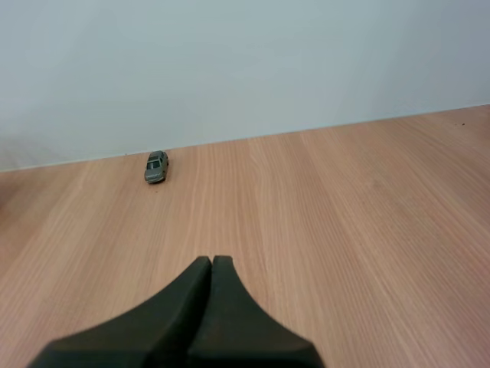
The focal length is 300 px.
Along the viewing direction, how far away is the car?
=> About 16.2 in.
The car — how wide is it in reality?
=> About 1.1 in.
